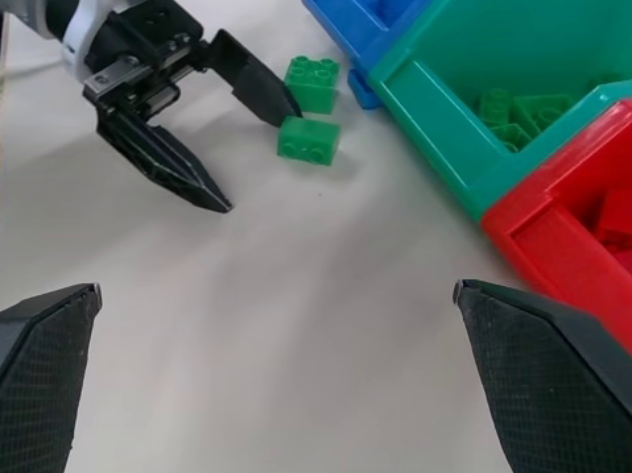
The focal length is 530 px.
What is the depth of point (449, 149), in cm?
25.1
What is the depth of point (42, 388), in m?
0.074
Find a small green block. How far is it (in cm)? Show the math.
Pixel: (308, 140)
Endpoints: (280, 135), (337, 146)
Apparent span = sqrt((337 - 280)^2 + (146 - 135)^2) = 58 px
True span ≈ 3.2 cm
Depth = focal length * true span / apparent span = 530 * 3.2 / 58 = 29.2 cm
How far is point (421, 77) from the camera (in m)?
0.272
